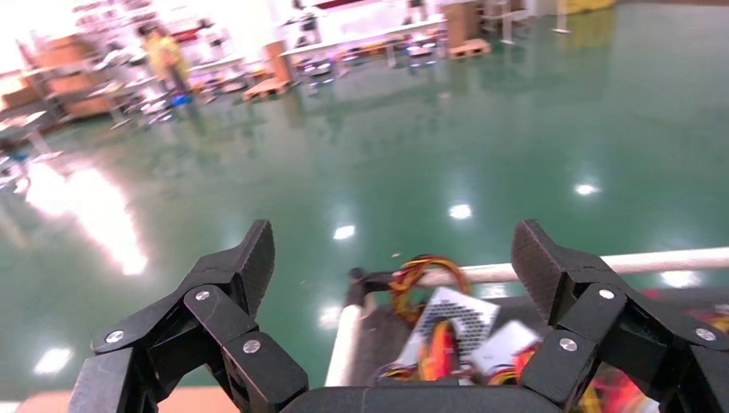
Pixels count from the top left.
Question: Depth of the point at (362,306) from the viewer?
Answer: 0.566 metres

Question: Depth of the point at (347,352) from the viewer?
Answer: 0.485 metres

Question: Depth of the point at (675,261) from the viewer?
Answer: 0.501 metres

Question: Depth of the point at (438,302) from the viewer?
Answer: 0.513 metres

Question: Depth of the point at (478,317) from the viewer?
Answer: 0.472 metres

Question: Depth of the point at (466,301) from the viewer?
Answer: 0.503 metres

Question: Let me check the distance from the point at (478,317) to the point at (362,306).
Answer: 0.175 metres

